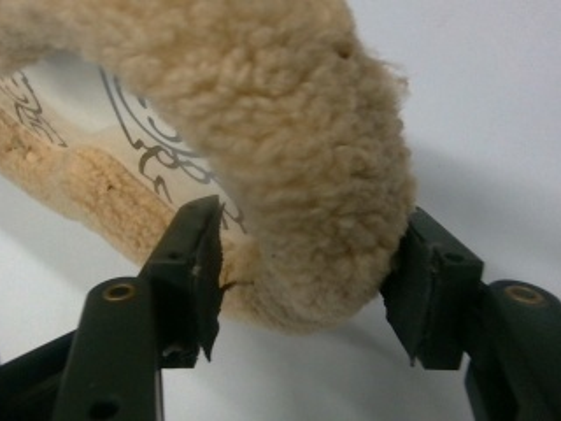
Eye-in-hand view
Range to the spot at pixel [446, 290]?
The spot at pixel [446, 290] sits about 0.072 meters away.

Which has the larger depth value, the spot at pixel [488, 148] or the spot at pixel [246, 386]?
The spot at pixel [488, 148] is deeper.

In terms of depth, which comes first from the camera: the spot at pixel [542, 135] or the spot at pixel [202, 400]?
That's the spot at pixel [202, 400].

